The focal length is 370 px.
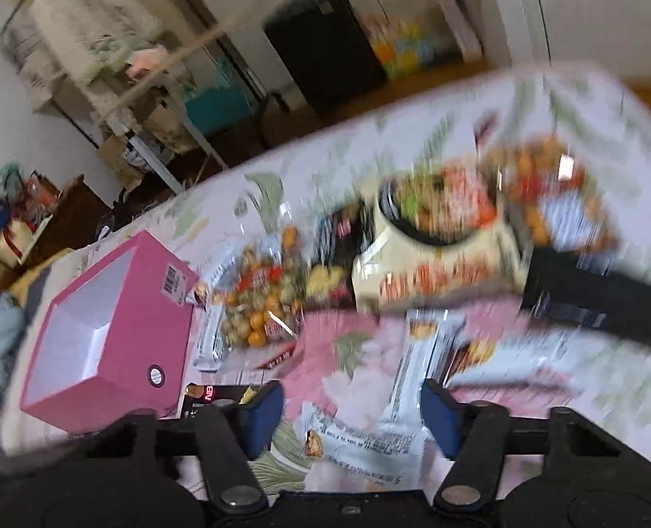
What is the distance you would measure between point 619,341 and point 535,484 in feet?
0.758

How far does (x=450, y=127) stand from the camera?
1.452ft

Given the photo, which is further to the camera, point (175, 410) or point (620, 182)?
point (175, 410)

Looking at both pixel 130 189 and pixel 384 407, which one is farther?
pixel 130 189

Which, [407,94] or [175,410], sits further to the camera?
[407,94]

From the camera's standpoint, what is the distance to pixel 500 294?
280 mm

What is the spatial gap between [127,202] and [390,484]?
2.138 m

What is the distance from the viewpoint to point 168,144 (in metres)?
1.665

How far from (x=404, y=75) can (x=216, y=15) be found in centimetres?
94.1

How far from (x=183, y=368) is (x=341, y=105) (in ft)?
4.952

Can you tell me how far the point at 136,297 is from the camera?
38.6 cm

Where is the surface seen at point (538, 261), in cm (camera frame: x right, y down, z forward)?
(15.5, -0.5, 24.2)

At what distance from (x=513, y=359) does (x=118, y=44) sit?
181.0cm

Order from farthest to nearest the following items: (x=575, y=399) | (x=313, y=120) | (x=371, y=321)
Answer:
(x=313, y=120) > (x=371, y=321) > (x=575, y=399)

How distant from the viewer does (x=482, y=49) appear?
1399mm

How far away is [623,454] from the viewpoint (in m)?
0.052

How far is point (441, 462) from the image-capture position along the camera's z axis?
8.86 inches

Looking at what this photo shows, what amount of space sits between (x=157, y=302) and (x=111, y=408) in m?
0.141

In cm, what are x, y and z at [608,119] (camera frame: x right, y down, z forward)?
(33.5, -18.9, 33.1)

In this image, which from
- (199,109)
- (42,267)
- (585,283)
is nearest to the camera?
(585,283)

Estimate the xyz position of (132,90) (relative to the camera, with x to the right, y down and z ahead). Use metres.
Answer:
(-0.625, -0.576, 0.998)

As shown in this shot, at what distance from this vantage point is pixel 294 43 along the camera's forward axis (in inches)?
54.89

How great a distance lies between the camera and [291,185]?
52.7cm
